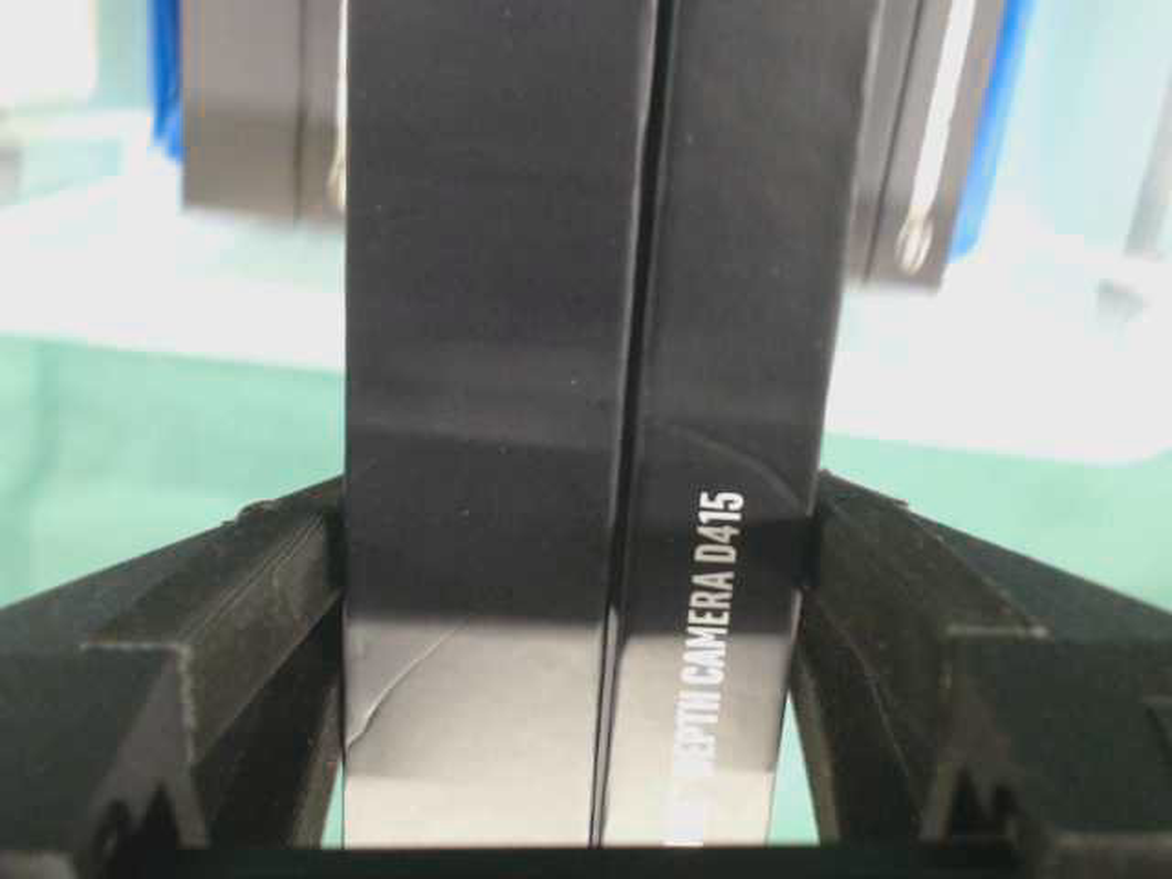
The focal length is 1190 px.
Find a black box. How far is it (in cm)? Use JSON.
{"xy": [499, 110], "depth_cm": 10.5}
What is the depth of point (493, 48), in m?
0.10
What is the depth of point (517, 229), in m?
0.11
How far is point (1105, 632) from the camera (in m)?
0.09
